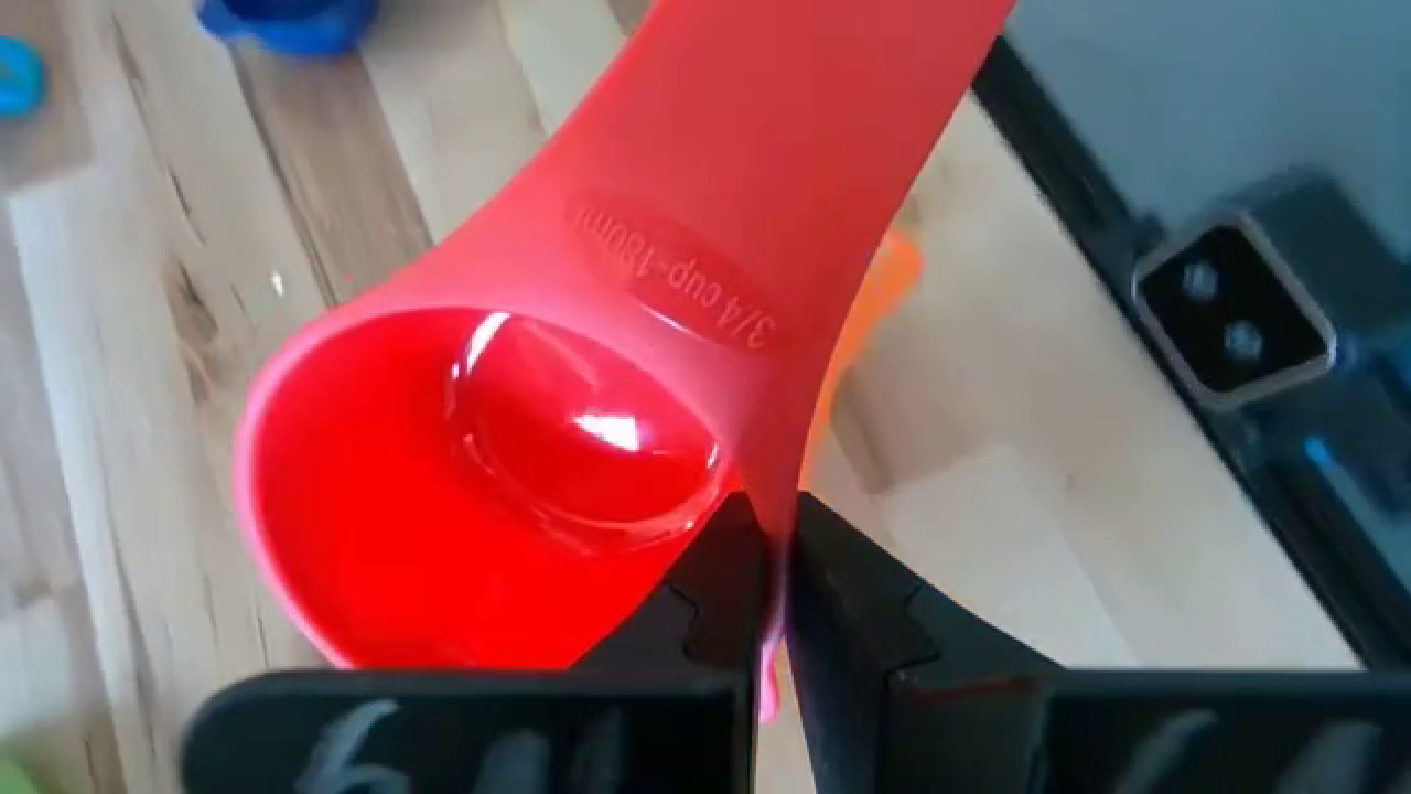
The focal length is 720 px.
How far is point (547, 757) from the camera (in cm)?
3.7
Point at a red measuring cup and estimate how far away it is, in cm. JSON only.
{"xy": [508, 426], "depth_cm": 12.4}
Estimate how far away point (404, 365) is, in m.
0.112
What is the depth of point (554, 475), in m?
0.127
